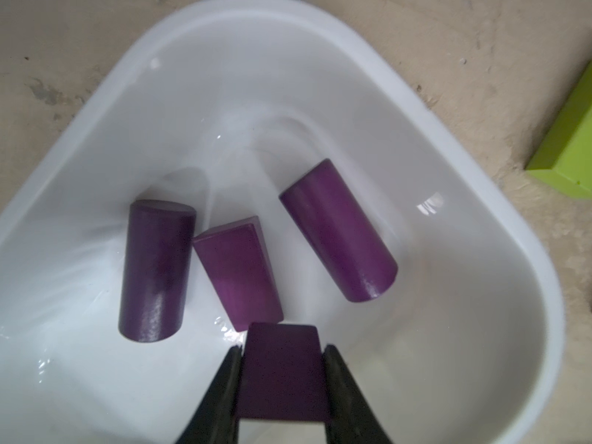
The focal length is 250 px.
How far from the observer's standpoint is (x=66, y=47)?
12.2 cm

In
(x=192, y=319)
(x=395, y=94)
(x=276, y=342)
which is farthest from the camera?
(x=192, y=319)

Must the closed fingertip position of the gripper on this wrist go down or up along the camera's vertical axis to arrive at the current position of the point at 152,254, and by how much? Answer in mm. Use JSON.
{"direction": "up", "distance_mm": 35}

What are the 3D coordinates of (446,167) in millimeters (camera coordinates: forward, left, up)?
(73, -42, 15)

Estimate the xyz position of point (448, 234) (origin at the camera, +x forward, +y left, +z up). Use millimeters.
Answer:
(101, -59, -4)

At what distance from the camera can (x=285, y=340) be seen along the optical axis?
0.300 ft

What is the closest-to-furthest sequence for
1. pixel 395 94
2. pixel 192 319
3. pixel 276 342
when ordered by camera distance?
pixel 395 94 < pixel 276 342 < pixel 192 319

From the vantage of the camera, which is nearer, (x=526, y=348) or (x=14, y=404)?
(x=526, y=348)

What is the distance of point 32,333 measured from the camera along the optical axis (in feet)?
0.41

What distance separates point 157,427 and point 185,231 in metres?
0.13

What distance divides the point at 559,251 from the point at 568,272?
13 millimetres

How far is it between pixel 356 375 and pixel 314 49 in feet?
0.48

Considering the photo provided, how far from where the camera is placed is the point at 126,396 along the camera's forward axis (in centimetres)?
14.9

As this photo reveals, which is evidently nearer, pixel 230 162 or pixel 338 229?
pixel 338 229

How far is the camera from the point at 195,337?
5.71 inches

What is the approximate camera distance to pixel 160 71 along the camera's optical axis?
70mm

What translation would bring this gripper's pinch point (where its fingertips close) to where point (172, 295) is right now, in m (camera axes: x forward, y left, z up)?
(0.018, 0.053, 0.016)

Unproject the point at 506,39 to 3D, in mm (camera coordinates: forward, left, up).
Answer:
(129, -106, 86)

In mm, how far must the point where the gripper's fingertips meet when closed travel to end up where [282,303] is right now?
48

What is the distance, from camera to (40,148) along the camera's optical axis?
128mm

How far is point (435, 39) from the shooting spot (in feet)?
0.42

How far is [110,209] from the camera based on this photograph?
106 millimetres

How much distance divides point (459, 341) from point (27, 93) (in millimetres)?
240

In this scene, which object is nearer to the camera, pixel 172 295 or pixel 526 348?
pixel 526 348

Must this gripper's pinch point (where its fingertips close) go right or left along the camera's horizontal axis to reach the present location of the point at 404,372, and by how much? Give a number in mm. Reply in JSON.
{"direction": "right", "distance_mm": 55}

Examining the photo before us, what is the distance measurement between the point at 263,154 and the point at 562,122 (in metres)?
0.15

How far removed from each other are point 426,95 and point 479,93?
2.7 cm
